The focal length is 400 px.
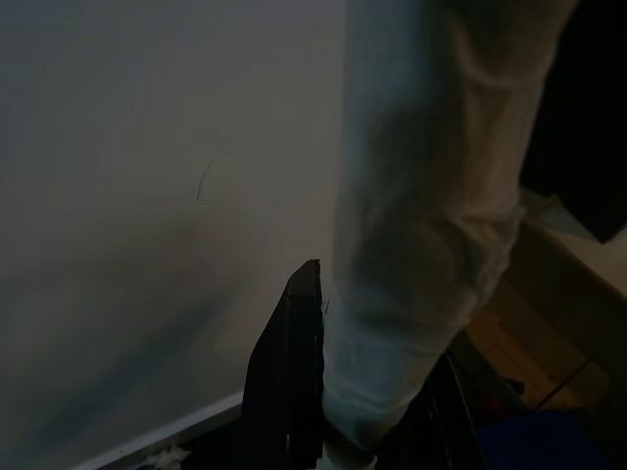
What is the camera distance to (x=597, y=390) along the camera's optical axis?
833mm

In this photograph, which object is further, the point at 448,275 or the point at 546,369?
the point at 546,369

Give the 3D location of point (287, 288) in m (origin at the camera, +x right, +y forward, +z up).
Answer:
(-0.006, 0.087, -0.012)

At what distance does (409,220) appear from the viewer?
54 millimetres

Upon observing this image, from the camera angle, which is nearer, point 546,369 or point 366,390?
point 366,390

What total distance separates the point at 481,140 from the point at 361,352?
34 mm

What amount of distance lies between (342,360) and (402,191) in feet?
0.092

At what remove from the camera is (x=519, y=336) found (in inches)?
34.54

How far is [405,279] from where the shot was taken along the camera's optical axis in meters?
0.058

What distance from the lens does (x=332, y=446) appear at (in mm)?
70

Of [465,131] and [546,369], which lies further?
[546,369]

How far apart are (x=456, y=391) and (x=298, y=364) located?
0.028 m

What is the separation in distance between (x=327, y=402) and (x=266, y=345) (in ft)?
0.052

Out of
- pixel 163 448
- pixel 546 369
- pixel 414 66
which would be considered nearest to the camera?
pixel 414 66

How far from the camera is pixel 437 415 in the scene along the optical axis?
0.066 m

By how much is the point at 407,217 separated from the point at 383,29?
2.3 cm

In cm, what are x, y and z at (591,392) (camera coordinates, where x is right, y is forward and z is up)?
(58.0, 83.8, -33.5)

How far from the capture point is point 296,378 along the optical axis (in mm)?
67

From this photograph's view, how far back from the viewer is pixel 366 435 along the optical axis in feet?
0.221

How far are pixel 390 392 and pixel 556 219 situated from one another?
3.033ft

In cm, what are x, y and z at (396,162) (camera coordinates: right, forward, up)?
(1.0, 5.1, 0.9)

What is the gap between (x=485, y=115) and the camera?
4.7 cm

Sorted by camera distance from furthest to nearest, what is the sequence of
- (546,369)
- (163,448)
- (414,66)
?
(546,369), (163,448), (414,66)
